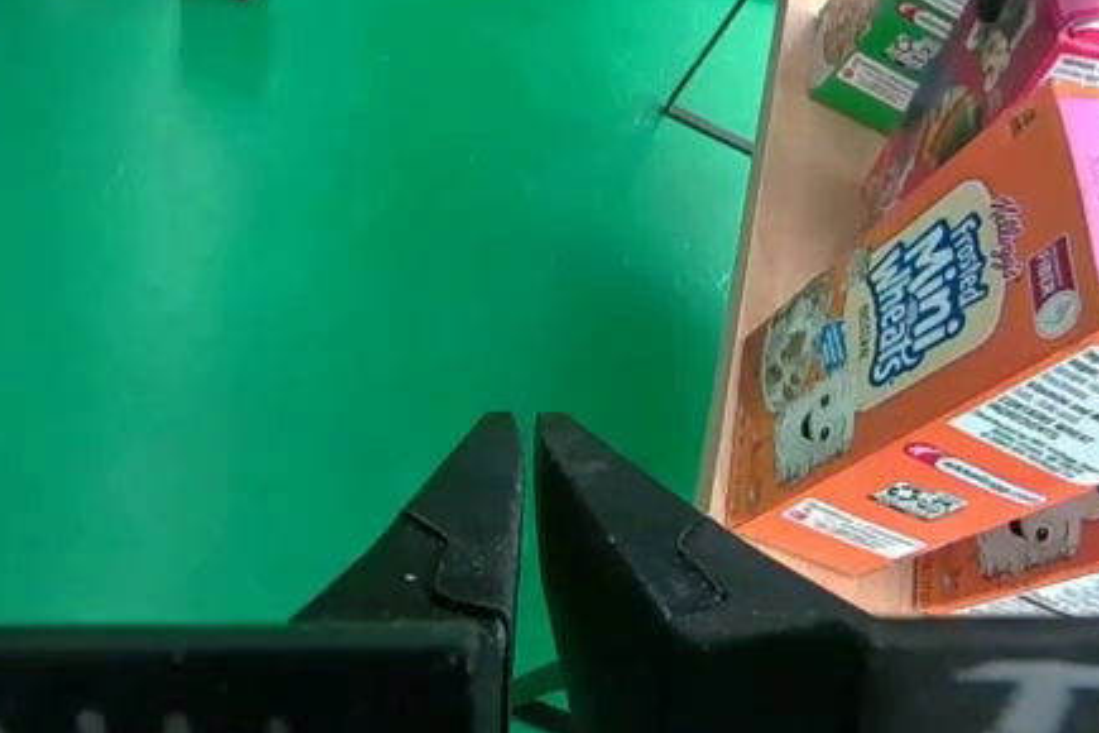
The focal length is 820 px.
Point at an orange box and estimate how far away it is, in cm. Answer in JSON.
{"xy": [1021, 350], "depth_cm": 15.6}
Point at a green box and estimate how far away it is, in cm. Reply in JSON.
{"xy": [893, 8], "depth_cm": 32.2}
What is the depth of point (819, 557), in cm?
22.9
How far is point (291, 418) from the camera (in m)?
0.370
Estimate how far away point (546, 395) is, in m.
0.418
